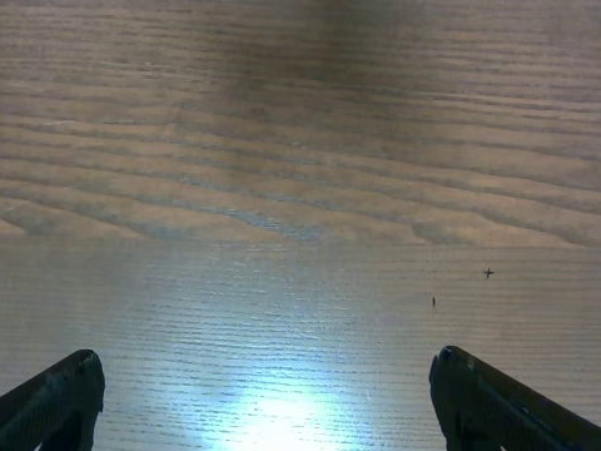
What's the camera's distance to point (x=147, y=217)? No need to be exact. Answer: 24 cm
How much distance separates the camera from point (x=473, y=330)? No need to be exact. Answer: 26 cm
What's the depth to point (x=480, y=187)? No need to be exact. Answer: 26 cm
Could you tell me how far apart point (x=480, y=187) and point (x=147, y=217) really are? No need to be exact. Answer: 21 cm
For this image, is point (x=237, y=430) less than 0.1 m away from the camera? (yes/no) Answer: no
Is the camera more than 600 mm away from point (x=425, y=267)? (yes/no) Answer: no
